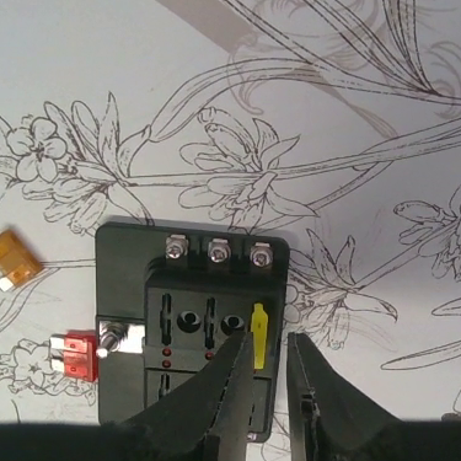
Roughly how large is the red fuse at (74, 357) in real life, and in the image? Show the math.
True span ≈ 1.9 cm
Edge pixels: (74, 332), (74, 378)
Span in pixels = 378 - 332 = 46 px
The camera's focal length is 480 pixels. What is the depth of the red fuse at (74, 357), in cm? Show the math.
Depth = focal length × true span / span in pixels = 480 × 1.9 / 46 = 19.8 cm
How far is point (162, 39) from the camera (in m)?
0.159
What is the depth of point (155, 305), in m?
0.165
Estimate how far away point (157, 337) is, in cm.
16.8
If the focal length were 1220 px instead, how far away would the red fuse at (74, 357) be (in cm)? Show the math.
Depth = focal length × true span / span in pixels = 1220 × 1.9 / 46 = 50.4 cm
